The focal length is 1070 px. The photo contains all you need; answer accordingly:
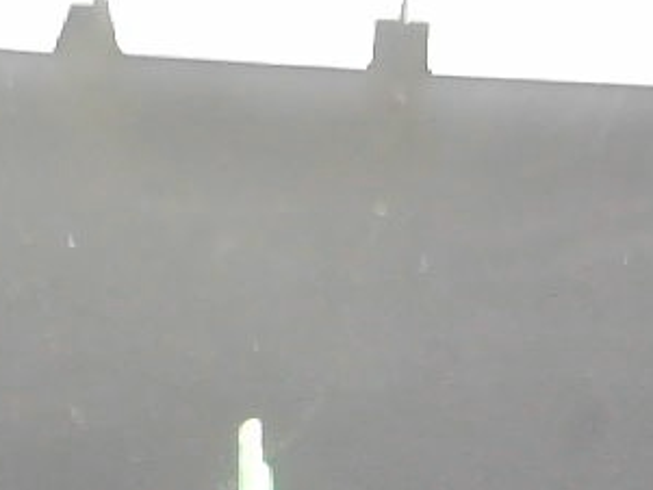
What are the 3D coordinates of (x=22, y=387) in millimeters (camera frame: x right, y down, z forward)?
(-117, 55, 402)

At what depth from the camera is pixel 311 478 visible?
377 millimetres

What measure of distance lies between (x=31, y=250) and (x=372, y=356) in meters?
0.155

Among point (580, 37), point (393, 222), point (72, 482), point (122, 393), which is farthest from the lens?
point (580, 37)

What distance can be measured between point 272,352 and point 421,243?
8.6 centimetres

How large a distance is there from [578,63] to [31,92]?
0.871 ft

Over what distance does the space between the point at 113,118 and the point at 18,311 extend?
0.126 m

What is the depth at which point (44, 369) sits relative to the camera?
0.408 m

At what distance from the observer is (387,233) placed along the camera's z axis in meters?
0.465

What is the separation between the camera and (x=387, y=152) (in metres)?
0.502

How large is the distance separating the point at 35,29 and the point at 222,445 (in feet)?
0.867

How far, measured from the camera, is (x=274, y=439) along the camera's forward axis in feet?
1.271

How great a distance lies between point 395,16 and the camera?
0.572 metres

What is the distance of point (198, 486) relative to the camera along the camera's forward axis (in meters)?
0.373

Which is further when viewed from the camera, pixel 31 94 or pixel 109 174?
pixel 31 94

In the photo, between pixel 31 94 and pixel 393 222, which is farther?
pixel 31 94

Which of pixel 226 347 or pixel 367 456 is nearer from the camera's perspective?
pixel 367 456

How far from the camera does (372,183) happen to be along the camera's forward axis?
19.16 inches

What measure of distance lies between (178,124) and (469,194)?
142 millimetres

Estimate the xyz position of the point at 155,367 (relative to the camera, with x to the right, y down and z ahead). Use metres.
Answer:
(-0.067, 0.048, 0.410)

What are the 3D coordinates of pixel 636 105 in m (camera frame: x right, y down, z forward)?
(0.147, -0.066, 0.529)

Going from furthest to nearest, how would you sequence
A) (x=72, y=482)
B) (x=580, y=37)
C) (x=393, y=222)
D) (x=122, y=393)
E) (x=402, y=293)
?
(x=580, y=37) > (x=393, y=222) > (x=402, y=293) > (x=122, y=393) > (x=72, y=482)

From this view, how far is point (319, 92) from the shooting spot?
0.533 meters
